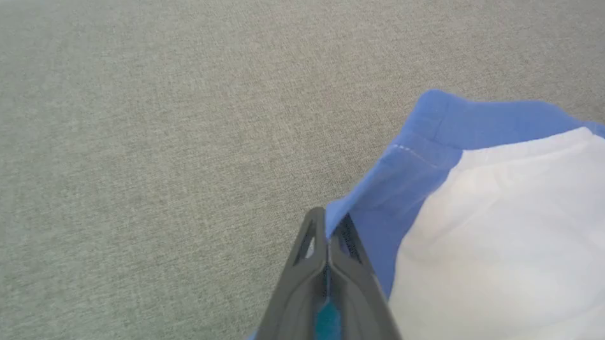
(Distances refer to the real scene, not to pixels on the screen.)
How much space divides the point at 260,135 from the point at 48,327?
0.414 ft

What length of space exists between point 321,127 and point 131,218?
0.108m

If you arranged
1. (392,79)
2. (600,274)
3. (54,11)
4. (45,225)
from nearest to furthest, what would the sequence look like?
(600,274) → (45,225) → (392,79) → (54,11)

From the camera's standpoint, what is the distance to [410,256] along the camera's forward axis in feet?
0.470

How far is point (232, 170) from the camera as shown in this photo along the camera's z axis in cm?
17.1

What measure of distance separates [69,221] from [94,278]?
0.110ft

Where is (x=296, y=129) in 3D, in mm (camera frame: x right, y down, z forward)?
(-4, -23, 184)

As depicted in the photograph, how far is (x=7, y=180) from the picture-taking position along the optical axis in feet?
0.567

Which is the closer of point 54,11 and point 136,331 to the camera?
point 136,331

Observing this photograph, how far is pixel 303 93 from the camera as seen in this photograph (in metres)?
0.199

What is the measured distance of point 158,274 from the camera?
0.145m

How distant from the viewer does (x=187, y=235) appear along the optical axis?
0.153 m

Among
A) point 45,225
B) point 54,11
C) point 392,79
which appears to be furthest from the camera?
point 54,11

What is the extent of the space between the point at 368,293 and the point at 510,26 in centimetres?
28.4

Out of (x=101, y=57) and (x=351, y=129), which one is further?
(x=101, y=57)

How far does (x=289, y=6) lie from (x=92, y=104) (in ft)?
0.524

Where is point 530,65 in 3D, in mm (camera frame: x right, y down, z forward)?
(172, -80, 218)

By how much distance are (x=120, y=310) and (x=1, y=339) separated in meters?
0.049

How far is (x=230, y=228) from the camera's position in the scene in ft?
0.506

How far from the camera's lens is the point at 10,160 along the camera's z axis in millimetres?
180

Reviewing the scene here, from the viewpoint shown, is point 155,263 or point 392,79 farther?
point 392,79

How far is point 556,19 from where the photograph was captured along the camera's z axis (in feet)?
0.842

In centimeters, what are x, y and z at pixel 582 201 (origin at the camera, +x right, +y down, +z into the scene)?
(14.5, 1.7, 14.5)
